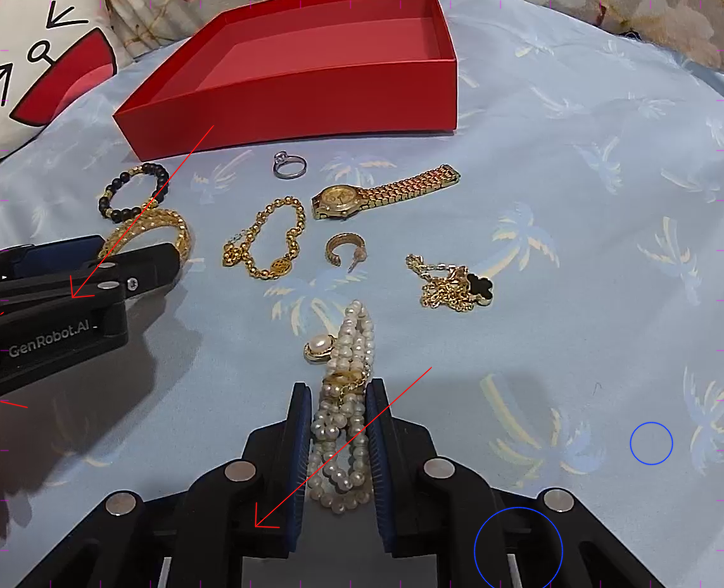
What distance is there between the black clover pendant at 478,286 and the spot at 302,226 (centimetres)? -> Roughly 8.9 centimeters in a straight line.
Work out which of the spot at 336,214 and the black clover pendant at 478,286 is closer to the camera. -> The black clover pendant at 478,286, it seems.
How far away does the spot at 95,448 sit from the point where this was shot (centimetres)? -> Around 11.9 centimeters.
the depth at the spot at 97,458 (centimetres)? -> I'd say 11.6 centimeters.
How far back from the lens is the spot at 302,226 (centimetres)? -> About 18.8 centimeters from the camera.
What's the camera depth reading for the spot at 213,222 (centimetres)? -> Maybe 19.8 centimeters.
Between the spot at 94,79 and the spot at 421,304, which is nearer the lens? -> It looks like the spot at 421,304 is nearer.
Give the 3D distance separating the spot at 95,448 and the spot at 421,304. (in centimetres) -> About 14.3 centimeters apart.
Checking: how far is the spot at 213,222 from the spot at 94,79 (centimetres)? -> About 47.7 centimeters apart.
